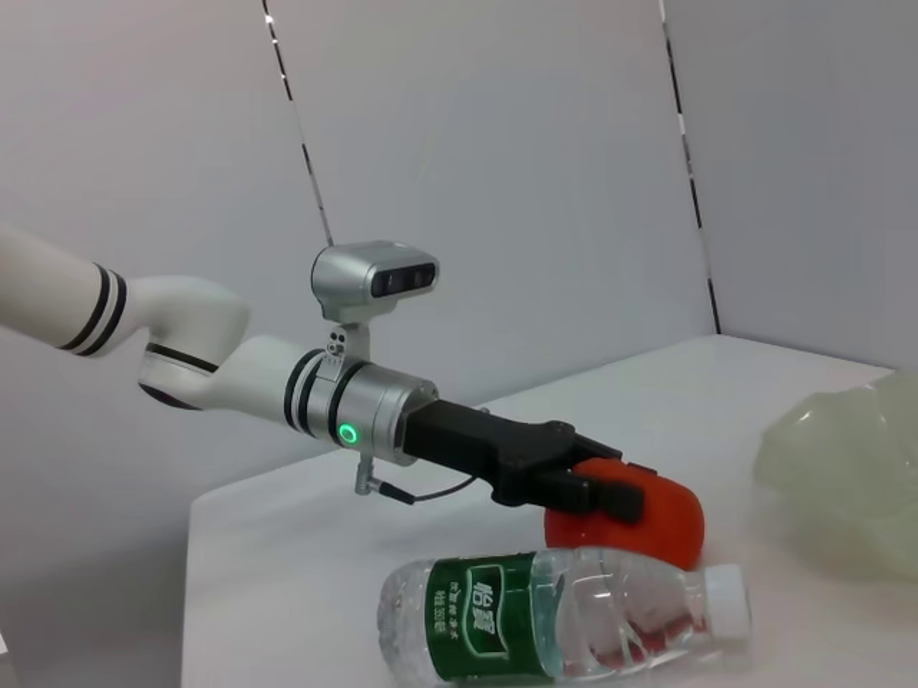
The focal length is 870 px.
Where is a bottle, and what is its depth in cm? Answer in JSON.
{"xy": [584, 612], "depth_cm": 40.1}
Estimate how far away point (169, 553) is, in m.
0.863
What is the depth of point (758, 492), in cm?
57.2
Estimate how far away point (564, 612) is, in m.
0.400
